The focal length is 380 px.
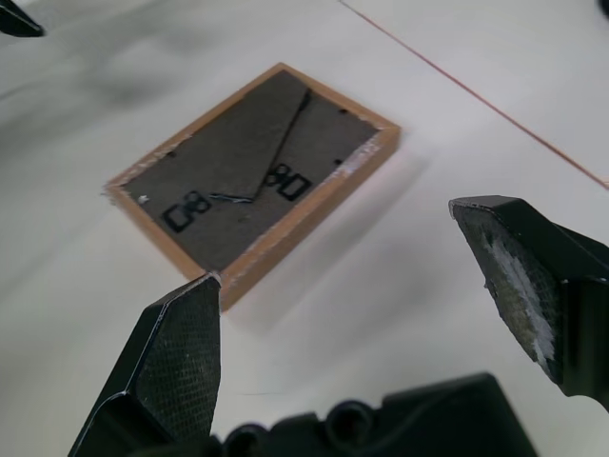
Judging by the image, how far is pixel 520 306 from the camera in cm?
7.6

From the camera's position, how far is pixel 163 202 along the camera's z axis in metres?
0.220

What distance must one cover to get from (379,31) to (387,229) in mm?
182

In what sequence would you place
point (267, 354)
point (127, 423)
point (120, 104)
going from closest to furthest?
point (127, 423) → point (267, 354) → point (120, 104)

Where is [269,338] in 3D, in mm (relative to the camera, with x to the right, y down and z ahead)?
(-16, 58, 197)

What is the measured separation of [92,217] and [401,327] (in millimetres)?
211

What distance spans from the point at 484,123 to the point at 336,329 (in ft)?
0.560

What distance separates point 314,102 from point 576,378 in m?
0.215

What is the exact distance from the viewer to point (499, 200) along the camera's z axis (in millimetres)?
81

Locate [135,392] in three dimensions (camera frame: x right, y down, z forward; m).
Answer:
(-0.028, 0.028, 0.063)

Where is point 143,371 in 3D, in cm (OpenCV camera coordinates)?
(-2.8, 2.5, 6.6)

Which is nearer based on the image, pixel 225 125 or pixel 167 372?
pixel 167 372

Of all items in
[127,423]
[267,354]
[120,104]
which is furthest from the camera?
[120,104]

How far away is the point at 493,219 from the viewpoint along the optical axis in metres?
0.077

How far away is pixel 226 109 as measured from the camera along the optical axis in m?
0.251

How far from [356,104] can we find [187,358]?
0.204 m

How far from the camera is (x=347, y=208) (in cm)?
23.0

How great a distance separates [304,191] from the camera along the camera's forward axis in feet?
0.702

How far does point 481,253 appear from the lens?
8.9 cm

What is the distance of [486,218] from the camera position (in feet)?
0.263

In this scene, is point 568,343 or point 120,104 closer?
point 568,343

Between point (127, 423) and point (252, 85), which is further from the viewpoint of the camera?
point (252, 85)

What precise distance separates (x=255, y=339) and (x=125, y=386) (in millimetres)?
138
